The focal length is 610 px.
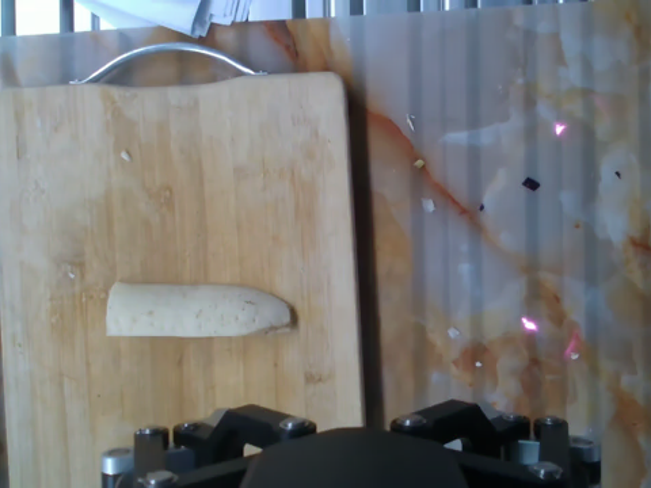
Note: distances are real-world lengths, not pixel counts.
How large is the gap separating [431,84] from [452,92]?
1.5cm

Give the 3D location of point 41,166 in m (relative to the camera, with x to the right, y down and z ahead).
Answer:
(-0.186, -0.051, 0.417)

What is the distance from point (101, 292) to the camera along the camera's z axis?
416 millimetres

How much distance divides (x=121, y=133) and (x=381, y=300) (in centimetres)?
20.7

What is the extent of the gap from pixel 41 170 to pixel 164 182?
8.1 cm

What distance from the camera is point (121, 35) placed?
0.432 meters

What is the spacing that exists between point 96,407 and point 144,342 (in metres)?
0.053

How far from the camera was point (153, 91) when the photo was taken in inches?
16.30

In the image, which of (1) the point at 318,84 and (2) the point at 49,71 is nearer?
(1) the point at 318,84

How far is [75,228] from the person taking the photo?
0.416 m

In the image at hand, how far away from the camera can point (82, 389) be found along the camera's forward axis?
0.417 m

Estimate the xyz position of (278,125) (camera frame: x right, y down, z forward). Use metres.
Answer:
(-0.031, -0.079, 0.409)

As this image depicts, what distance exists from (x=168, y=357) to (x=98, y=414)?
0.059m

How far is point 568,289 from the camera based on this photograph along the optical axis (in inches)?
16.54

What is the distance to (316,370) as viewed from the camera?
1.343 feet

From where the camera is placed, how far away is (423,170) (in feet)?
1.388

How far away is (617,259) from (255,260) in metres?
0.251

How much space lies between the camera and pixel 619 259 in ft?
1.373

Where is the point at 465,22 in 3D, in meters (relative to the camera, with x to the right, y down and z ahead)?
(0.098, -0.155, 0.422)
